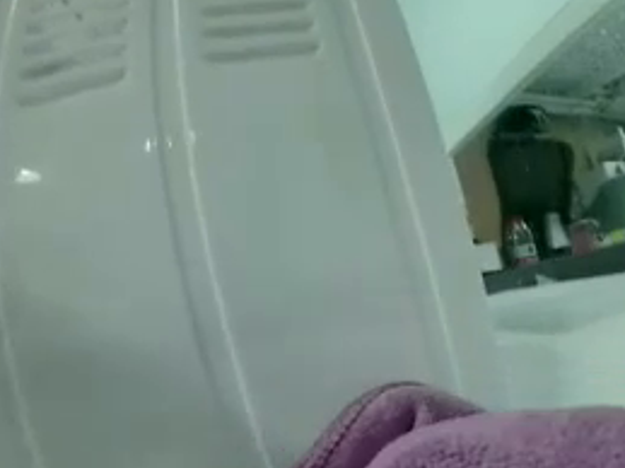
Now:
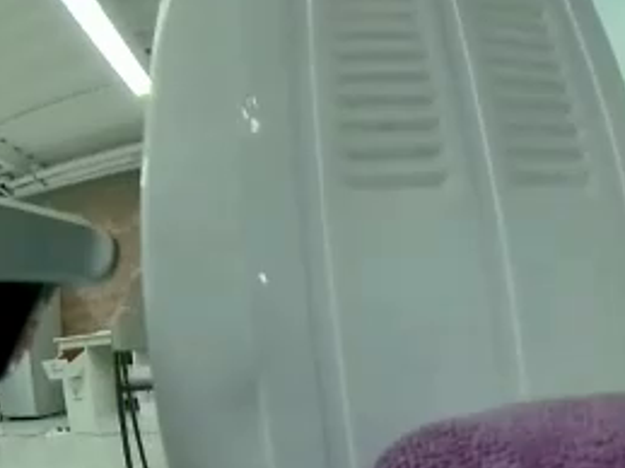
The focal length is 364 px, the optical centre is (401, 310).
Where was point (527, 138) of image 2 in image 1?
[228, 23]
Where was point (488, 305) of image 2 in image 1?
[160, 201]
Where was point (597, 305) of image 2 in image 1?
[317, 189]
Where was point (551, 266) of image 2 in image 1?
[247, 149]
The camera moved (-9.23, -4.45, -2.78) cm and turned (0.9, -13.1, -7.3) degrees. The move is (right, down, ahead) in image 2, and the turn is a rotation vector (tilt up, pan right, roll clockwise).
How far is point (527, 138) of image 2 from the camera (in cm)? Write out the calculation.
In image 1: (228, 23)
Lens distortion: too large to triangulate
Depth ≈ 17.0 cm
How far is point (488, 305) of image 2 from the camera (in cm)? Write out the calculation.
In image 1: (160, 201)
Lens distortion: too large to triangulate
Depth ≈ 16.1 cm
